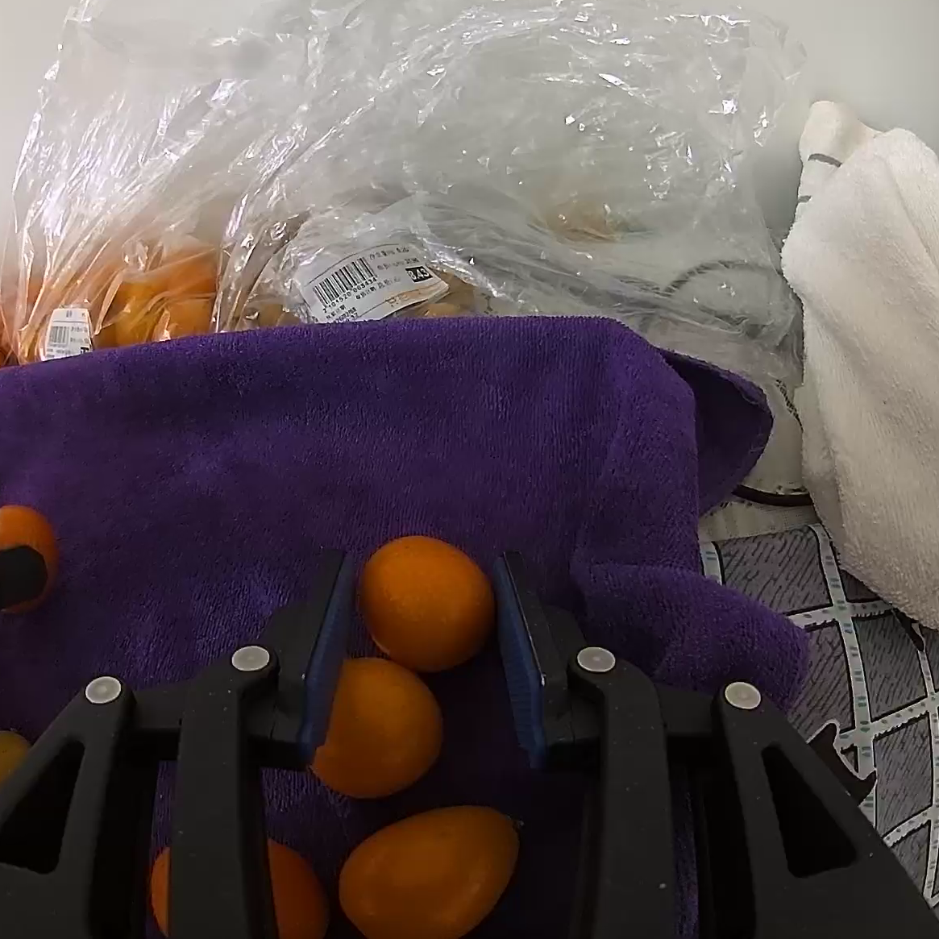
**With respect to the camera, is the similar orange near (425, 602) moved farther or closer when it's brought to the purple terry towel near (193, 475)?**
Farther

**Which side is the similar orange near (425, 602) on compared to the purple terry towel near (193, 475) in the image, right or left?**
Right

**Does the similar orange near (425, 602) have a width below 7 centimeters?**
Yes

